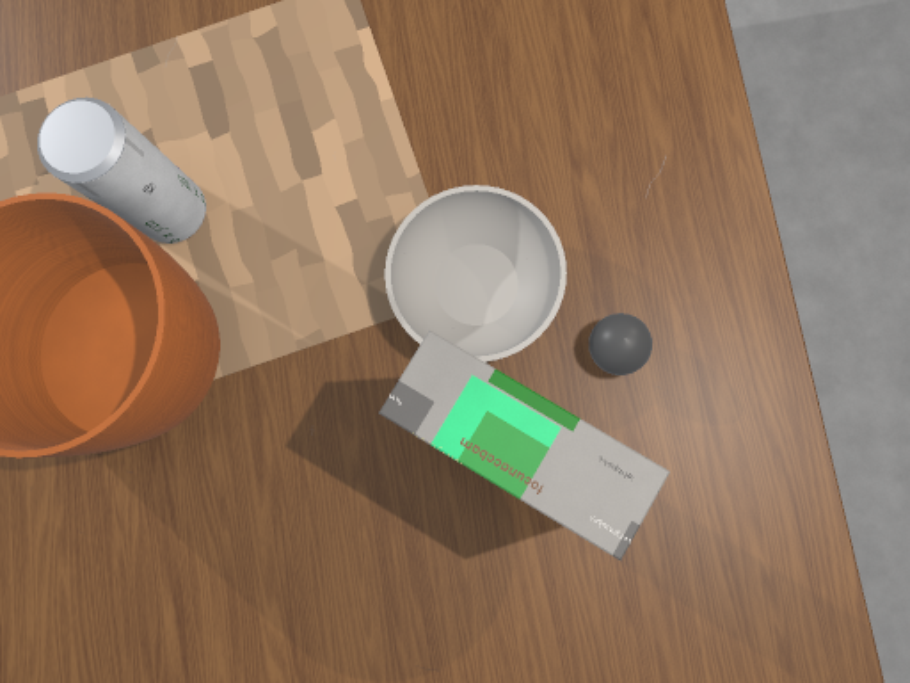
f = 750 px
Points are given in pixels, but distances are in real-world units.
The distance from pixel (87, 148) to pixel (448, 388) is 26.5 cm.
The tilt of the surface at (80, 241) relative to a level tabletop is 84 degrees.
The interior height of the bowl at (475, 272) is 3.6 cm.
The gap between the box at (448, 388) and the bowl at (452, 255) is 0.6 cm.
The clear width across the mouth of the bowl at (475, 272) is 11.5 cm.
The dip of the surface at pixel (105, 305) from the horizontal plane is 0 degrees.
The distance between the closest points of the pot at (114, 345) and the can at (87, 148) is 0.5 cm.
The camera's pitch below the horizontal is 81 degrees.
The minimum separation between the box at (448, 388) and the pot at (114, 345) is 14.5 cm.
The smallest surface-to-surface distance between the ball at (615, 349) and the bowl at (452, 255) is 3.0 cm.
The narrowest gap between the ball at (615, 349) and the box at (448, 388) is 5.5 cm.
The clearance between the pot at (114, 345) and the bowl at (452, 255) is 12.4 cm.
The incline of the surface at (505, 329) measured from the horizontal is 40 degrees.
